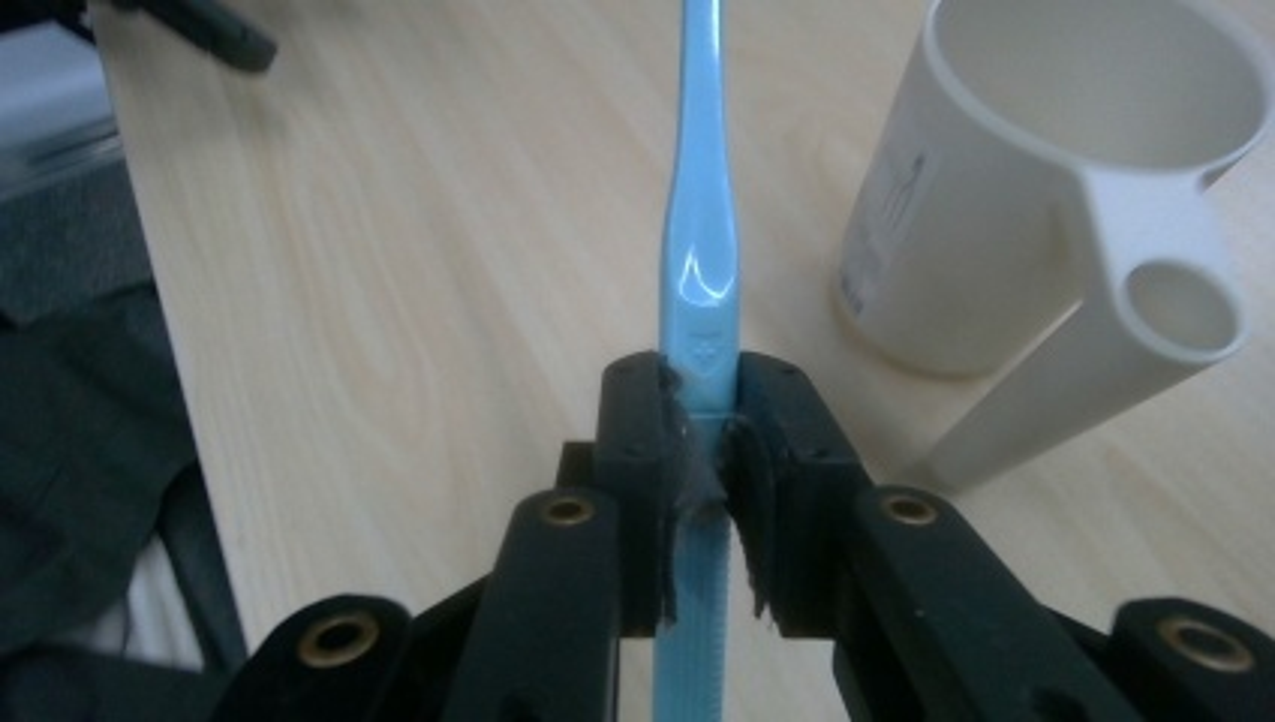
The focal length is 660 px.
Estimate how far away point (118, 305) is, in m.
0.340
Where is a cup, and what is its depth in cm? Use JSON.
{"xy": [1038, 194], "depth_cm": 13.5}
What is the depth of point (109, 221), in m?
1.116
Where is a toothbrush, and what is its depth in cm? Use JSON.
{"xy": [699, 227], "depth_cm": 9.3}
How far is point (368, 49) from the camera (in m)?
0.289
